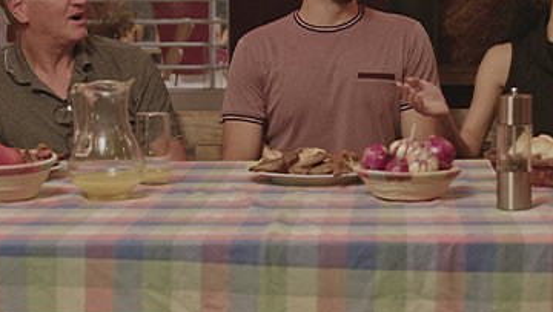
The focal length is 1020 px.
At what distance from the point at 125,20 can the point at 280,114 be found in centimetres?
133

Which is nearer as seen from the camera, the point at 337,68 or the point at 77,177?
the point at 77,177

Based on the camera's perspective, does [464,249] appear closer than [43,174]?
Yes

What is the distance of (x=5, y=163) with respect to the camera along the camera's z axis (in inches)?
73.8

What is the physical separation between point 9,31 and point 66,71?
4.83 m

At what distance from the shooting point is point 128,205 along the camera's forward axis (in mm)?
1828

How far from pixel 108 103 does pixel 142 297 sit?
0.46m

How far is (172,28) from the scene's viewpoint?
1015 centimetres

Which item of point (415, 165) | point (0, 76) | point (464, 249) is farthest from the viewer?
point (0, 76)

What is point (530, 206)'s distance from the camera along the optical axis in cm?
173

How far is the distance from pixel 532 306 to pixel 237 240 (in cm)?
45

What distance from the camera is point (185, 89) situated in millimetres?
5756

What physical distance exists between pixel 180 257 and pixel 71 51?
136cm

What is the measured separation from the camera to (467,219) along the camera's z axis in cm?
165

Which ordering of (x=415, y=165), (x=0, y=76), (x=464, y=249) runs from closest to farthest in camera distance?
(x=464, y=249) → (x=415, y=165) → (x=0, y=76)

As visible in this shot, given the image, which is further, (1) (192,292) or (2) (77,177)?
(2) (77,177)

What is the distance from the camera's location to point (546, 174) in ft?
6.35

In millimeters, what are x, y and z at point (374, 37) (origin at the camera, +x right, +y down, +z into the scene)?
(272, -330, 2814)

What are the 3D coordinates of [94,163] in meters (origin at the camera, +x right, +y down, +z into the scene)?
(-0.33, 0.01, 1.85)

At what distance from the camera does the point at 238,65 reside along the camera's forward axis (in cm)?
283

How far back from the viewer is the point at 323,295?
153 centimetres

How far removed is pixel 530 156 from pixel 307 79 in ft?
3.79

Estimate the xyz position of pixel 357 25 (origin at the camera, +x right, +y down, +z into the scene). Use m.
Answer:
(0.23, -0.36, 2.82)
